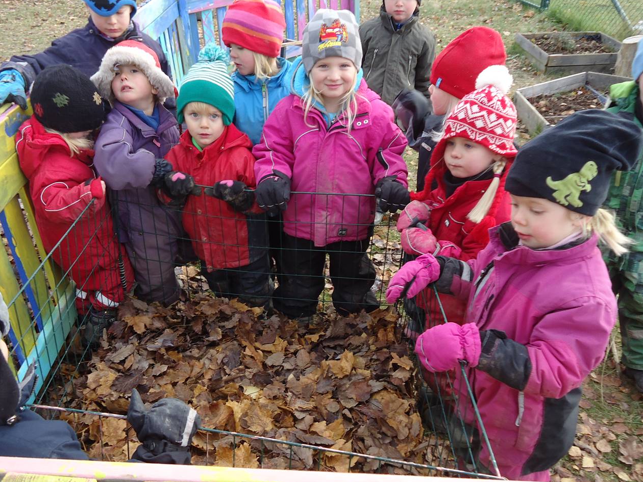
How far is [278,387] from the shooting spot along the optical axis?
332cm

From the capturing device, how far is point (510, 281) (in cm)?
229

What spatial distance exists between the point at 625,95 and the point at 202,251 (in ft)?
9.45

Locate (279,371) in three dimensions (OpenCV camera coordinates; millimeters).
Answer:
(-280, 878, 3533)

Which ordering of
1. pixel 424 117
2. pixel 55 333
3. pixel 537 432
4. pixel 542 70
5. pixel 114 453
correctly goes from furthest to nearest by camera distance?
pixel 542 70, pixel 424 117, pixel 55 333, pixel 114 453, pixel 537 432

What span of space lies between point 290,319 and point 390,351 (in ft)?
2.85

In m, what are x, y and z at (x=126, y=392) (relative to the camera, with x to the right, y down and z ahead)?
(-1.21, 0.94, 3.22)

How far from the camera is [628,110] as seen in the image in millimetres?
3218

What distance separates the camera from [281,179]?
3.28m

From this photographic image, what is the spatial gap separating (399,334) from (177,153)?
1960 mm

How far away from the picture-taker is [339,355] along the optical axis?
365 centimetres

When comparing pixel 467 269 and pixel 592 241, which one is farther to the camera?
pixel 467 269

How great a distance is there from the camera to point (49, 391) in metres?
3.36

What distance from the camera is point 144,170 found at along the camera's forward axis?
325 centimetres

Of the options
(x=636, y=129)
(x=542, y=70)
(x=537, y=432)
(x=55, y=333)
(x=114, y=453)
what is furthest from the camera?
(x=542, y=70)

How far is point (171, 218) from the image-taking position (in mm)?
3738

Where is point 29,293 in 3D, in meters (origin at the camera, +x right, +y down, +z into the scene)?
(-1.88, 0.34, 3.34)

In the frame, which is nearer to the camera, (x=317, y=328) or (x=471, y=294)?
(x=471, y=294)

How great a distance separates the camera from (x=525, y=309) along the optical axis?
2.17 meters

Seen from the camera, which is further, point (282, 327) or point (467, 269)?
point (282, 327)

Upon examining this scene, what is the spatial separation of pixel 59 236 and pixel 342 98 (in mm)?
2029

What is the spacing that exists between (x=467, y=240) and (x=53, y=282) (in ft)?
8.63

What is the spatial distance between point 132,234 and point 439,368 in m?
2.43
